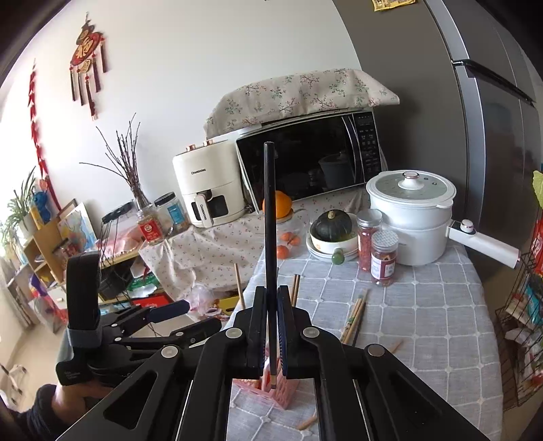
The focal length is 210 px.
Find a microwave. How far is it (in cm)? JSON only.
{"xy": [326, 152], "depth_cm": 58.5}
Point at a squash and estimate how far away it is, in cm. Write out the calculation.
Position in the image: (332, 225)
Opposite edges: (312, 225), (352, 225)
Apparent size = 352 - 312 = 40 px
Actual size ≈ 10.7 cm
Distance = focal length × actual size / apparent size = 210 × 10.7 / 40 = 56.2 cm
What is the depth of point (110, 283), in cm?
81.2
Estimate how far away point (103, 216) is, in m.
0.902
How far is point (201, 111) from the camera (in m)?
0.753
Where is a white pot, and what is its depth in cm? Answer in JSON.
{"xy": [413, 203], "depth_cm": 33.7}
